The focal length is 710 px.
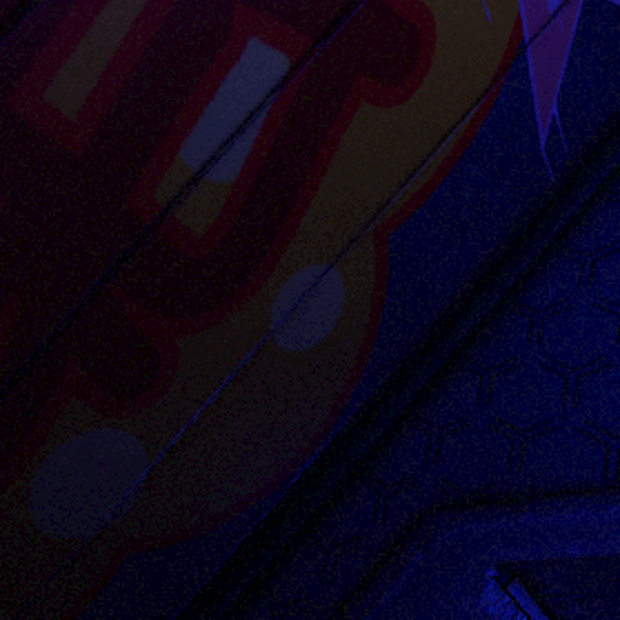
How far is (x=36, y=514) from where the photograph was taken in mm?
2808

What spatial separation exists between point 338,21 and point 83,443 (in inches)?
77.6

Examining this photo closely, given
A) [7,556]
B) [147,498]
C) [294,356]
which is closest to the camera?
[7,556]

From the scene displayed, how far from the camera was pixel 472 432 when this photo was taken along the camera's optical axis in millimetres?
3785

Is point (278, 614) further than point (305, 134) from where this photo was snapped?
Yes

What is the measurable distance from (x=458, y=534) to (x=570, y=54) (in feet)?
7.92

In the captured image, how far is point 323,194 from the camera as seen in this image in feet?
10.4

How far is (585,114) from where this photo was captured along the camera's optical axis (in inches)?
165

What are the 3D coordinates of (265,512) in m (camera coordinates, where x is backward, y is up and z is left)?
(-3.79, -1.08, 0.26)

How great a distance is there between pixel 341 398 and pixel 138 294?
1460 mm

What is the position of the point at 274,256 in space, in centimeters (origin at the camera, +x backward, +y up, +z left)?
(-312, 23, 17)

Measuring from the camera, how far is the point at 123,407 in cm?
289

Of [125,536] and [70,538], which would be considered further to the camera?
[125,536]

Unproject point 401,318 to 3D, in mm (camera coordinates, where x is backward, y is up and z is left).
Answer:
(-3870, -54, -440)

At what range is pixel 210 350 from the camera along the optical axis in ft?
10.1

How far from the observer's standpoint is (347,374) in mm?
3771

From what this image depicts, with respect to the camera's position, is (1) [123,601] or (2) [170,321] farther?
(1) [123,601]

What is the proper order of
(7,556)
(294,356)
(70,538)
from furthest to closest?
(294,356), (70,538), (7,556)

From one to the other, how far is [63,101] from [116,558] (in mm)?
2101

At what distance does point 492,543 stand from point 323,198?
1685 millimetres

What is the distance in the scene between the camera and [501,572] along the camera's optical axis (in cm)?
334

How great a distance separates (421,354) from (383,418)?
0.42 m

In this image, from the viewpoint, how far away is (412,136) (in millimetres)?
3387
